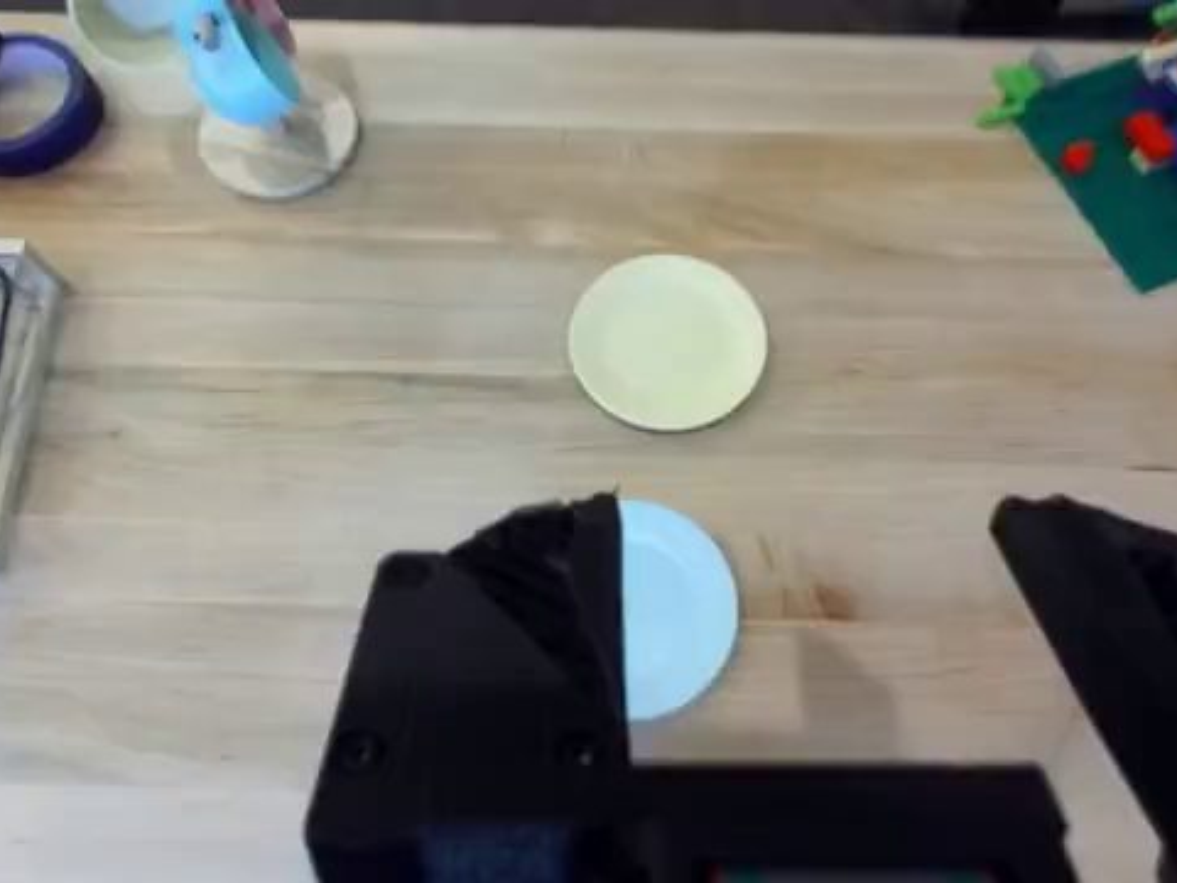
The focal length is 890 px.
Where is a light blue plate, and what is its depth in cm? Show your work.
Position in the image: (682, 609)
Edges: (677, 512), (683, 708)
Size in pixels = √((683 - 677)² + (708 - 512)²) = 196 px
Actual size ≈ 10.1 cm
Distance = focal length · actual size / size in pixels = 890 · 10.1 / 196 = 45.9 cm
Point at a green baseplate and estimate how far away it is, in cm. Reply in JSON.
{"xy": [1173, 226], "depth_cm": 55.5}
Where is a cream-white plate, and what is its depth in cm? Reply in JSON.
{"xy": [665, 344], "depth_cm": 52.3}
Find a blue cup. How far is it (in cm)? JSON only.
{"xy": [241, 60], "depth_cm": 45.9}
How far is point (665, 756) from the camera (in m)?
0.448
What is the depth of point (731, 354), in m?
0.519
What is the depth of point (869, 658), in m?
0.464
